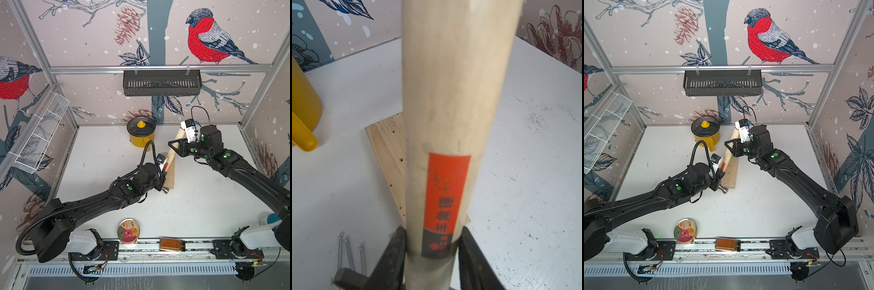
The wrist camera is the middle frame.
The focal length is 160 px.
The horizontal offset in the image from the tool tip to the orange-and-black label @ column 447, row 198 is 0.6 centimetres right.
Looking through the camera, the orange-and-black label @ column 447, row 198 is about 6.4 centimetres away.
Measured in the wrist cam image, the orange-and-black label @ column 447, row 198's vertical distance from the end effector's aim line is 4.0 centimetres up.
